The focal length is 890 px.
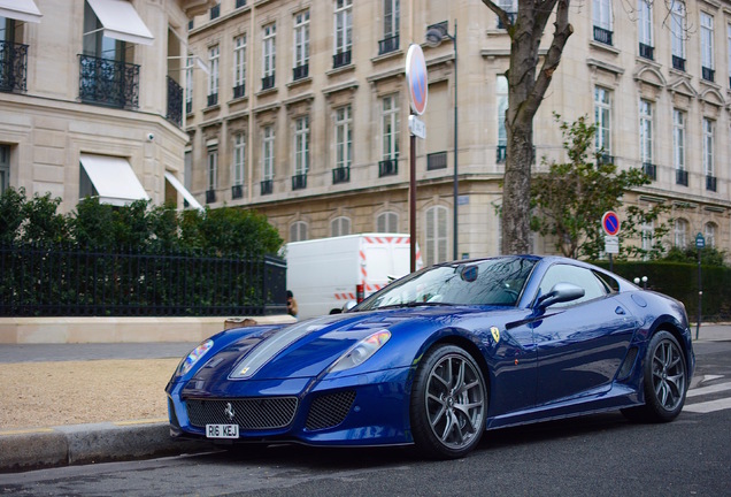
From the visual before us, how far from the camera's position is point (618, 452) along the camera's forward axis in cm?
571

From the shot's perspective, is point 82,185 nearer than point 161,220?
No

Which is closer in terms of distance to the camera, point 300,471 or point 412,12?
point 300,471

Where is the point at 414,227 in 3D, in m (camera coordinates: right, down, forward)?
(0.58, -0.25, 10.59)

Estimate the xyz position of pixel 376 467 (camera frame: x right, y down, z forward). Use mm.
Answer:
(64, 1287, 5238)

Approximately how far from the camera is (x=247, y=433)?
5.21 m

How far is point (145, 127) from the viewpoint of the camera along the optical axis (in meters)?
21.3

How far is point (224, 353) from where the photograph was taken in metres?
5.95

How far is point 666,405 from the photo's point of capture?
7133mm

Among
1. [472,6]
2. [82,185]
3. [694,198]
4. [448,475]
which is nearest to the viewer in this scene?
[448,475]

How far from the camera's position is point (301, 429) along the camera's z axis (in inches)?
200

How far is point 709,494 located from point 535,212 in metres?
26.3

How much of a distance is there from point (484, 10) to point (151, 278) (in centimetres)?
1928

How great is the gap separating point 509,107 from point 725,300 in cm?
2214

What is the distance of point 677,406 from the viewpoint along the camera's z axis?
23.7ft

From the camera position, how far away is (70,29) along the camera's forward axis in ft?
66.1

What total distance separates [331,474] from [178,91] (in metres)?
20.1

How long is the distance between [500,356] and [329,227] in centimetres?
3015

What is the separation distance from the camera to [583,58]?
3192cm

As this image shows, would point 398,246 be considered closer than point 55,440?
No

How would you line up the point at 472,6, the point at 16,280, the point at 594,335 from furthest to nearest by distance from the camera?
the point at 472,6
the point at 16,280
the point at 594,335

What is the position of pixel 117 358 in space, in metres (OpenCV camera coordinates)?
(-3.34, 1.48, 12.02)

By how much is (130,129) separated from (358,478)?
17550 mm
